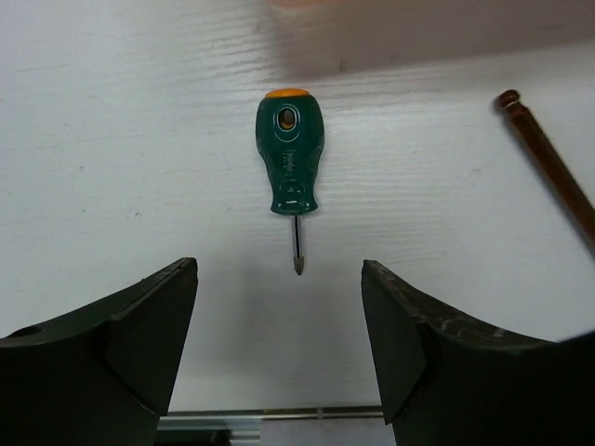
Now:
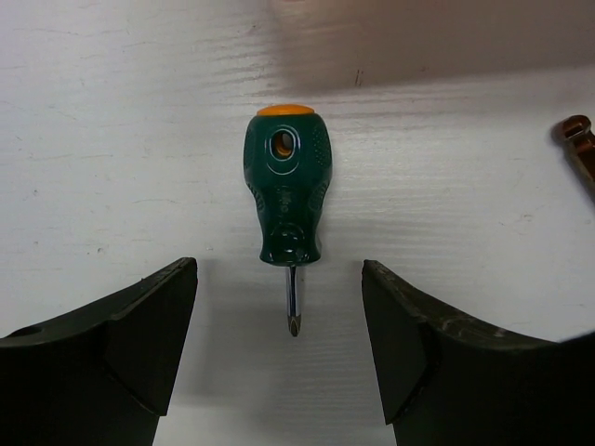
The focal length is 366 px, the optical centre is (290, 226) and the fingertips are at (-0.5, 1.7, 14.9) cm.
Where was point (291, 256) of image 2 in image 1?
[295, 206]
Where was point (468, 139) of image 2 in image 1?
[429, 111]
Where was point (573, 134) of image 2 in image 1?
[507, 104]
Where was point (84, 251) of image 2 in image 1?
[124, 215]
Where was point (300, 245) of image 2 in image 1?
[302, 197]
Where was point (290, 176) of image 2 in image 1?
[293, 143]
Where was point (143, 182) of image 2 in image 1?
[172, 156]
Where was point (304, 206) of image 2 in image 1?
[304, 167]
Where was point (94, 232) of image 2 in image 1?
[132, 199]
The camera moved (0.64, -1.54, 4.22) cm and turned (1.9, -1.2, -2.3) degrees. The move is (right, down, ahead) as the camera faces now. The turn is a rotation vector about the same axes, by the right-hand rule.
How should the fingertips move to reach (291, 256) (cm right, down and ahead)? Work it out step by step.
Match in image 1: (295, 206)
Lens distortion: small
Without the rotation = (295, 206) rotated by (-1.9, 1.2, 2.3) degrees = (303, 219)
Shift in y = 219 - 256 = -37 px
Pixels from centre = 219 - 226 = -7 px
Depth = (focal length * move down - pixels from centre * move ahead) / shift = (366 * (-1.54) - (-7) * 4.22) / (-37) = (-563.64 - (-29.54)) / (-37) = -534.1 / (-37) = 14.4 cm
Right of the camera = (x - centre x) * depth / focal length = (291 - 290) * 14.4 / 366 = 0.0 cm
Down from the camera = (y - centre y) * depth / focal length = (256 - 226) * 14.4 / 366 = 1.2 cm
From the fingertips = (right, down, depth) - fingertips = (0.0, 1.2, 14.4) - (-0.5, 1.7, 14.9) = (0.5, -0.5, -0.5) cm
If I closed now, would that point be between the fingertips? yes
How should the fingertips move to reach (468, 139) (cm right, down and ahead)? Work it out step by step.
Match in image 1: (429, 111)
Lens distortion: small
Without the rotation = (429, 111) rotated by (-1.9, 1.2, 2.3) degrees = (441, 129)
Shift in x = 441 - 468 = -27 px
Pixels from centre = 441 - 290 = 151 px
Depth = (focal length * move right - pixels from centre * move ahead) / shift = (366 * 0.64 - 151 * 4.22) / (-27) = (234.24 - 637.22) / (-27) = -402.98 / (-27) = 14.9 cm
Right of the camera = (x - centre x) * depth / focal length = (468 - 290) * 14.9 / 366 = 7.2 cm
Down from the camera = (y - centre y) * depth / focal length = (139 - 226) * 14.9 / 366 = -3.5 cm
From the fingertips = (right, down, depth) - fingertips = (7.2, -3.5, 14.9) - (-0.5, 1.7, 14.9) = (7.7, -5.2, 0.0) cm
If I closed now, would that point be between the fingertips? no
